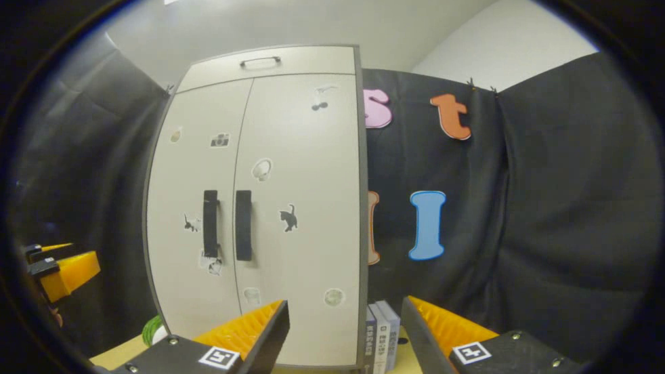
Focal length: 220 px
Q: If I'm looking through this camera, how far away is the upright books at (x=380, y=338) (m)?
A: 0.461 metres
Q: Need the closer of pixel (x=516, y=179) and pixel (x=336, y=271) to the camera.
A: Pixel (x=336, y=271)
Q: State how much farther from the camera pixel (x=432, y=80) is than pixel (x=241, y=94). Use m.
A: 0.425 metres
